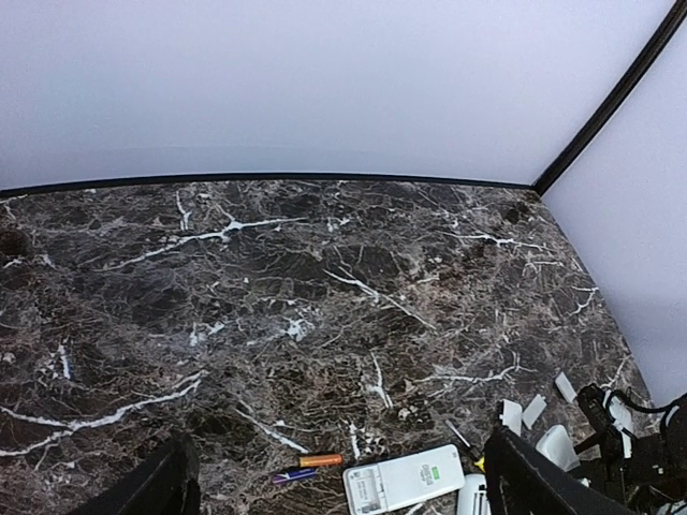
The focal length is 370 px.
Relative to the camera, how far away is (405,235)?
1.869ft

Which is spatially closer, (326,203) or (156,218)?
(156,218)

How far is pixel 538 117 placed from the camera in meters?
0.66

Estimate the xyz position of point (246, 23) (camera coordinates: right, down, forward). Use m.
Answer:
(-0.103, -0.276, 0.362)

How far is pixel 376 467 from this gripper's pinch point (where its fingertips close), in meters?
0.29

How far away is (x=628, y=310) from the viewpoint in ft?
2.23

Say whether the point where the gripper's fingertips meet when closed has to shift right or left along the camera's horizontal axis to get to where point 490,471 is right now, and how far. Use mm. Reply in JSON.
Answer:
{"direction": "right", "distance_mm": 42}

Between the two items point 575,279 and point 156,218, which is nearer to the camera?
point 156,218

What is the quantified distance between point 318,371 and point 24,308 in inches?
13.81

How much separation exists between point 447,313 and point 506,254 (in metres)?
0.22

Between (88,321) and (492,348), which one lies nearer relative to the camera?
(88,321)

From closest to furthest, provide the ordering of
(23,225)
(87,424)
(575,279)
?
(87,424) < (23,225) < (575,279)

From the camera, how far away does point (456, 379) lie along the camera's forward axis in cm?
44.6

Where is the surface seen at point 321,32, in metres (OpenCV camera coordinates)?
(-0.016, -0.283, 0.402)

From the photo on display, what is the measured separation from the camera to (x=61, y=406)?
277mm

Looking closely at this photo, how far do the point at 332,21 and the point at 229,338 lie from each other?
39.8cm

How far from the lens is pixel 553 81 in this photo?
22.69 inches

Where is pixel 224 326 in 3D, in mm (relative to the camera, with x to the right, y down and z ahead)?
(-121, 75, 392)

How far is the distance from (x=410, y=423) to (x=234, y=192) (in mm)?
384

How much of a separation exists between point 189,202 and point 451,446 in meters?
0.45

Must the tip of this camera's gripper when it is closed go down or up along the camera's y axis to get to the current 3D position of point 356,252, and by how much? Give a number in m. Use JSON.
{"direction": "up", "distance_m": 0.063}

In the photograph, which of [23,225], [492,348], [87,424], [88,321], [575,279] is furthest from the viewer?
[575,279]

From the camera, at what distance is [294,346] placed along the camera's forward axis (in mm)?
406

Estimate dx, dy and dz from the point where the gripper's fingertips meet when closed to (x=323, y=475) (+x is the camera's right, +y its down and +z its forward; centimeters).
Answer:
(-1.3, 16.6, 23.7)

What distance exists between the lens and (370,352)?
432 millimetres

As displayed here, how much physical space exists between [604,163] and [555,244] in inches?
10.27

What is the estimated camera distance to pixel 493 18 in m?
0.44
